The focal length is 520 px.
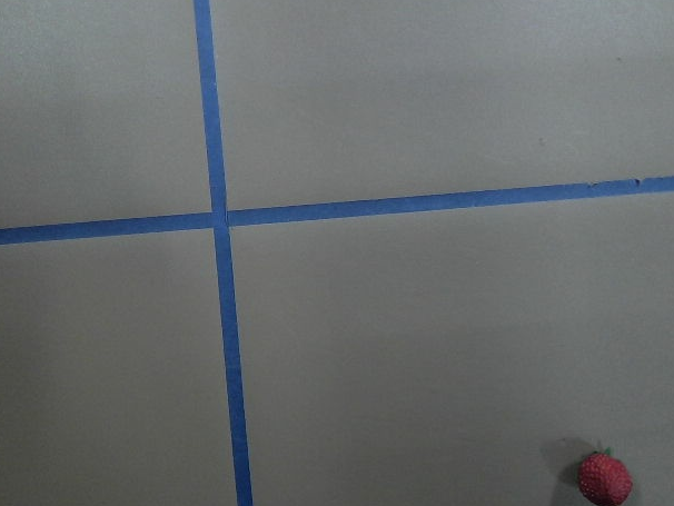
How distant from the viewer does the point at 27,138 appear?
32.3 cm

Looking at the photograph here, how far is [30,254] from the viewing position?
325 millimetres

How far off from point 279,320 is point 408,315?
0.081 meters

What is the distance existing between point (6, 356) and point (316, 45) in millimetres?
276

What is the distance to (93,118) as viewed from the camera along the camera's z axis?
0.323 metres

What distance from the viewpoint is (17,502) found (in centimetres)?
33.0

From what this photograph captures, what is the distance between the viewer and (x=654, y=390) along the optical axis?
329 millimetres

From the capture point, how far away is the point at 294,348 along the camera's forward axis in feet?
1.072

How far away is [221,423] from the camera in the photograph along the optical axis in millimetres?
328

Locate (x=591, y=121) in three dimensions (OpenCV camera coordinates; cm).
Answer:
(16.0, -8.3, 32.4)

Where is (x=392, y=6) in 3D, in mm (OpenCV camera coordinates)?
(34, -154, 322)

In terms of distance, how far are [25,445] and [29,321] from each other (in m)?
0.079

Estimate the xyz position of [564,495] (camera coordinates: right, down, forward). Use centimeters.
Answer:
(14.6, 15.6, 33.0)

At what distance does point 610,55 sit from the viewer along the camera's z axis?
12.72 inches

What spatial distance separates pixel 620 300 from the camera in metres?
0.327

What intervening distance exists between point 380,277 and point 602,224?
14.4 cm

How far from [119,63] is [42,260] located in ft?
0.432

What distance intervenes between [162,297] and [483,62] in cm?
24.9
